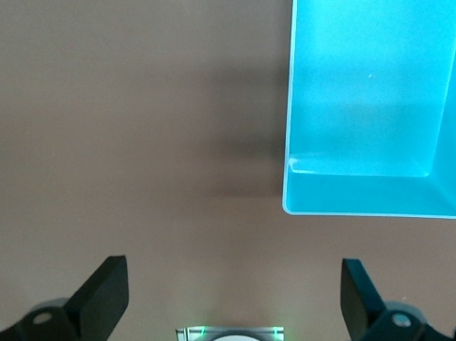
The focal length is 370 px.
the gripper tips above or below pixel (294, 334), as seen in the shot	above
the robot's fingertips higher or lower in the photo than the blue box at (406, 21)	lower
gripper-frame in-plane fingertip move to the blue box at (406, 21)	21 centimetres to the right; 17 centimetres up
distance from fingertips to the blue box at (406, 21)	43 centimetres
